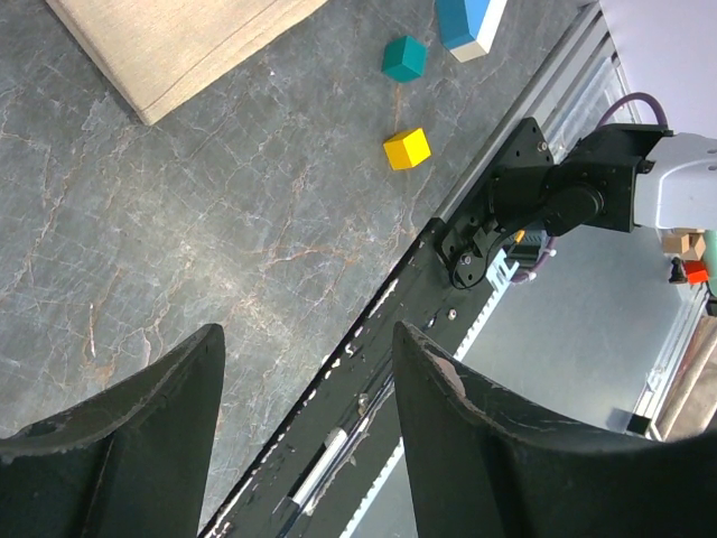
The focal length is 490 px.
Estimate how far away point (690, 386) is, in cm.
115.7
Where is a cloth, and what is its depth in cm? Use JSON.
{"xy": [164, 45], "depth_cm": 30.5}
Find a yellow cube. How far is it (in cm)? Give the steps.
Pixel: (404, 148)
Edge pixels: (388, 156), (427, 141)
Size in pixels = √((427 − 388)² + (156 − 141)²) = 42 px
Actual size ≈ 3.4 cm
Depth = focal length × actual size / size in pixels = 490 × 3.4 / 42 = 39.7 cm
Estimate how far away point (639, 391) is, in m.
0.73
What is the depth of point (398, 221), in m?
0.44
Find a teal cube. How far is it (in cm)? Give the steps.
Pixel: (404, 53)
Edge pixels: (384, 56), (425, 62)
Size in pixels = √((425 − 384)² + (62 − 56)²) = 41 px
Actual size ≈ 3.4 cm
Depth = focal length × actual size / size in pixels = 490 × 3.4 / 41 = 40.6 cm
